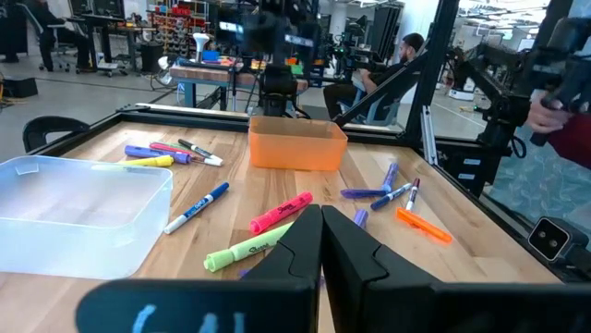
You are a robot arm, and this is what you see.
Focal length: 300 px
Using the camera on my hand, how far up or down is the green marker at <218, 259> from where I point (centimetres)? Roughly is fine. Format: JSON Positive means down. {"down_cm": 14}
need to line up on the pink marker at <261, 222>, how much each way
[centimetres] Roughly is fine. Format: JSON Positive means right and down. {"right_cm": -6, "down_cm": 14}
How far in the gripper's pointing direction does the pink marker at <261, 222> lie beyond the fingertips (centimetres)? Roughly is fine. Format: JSON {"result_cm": 23}
Should you shift left or right to be lined up with the green marker at <218, 259>? Format: JSON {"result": "left"}
How much approach distance remains between the fingertips and the green marker at <218, 259> (centimetres)? Roughly is fine. Format: JSON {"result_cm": 16}
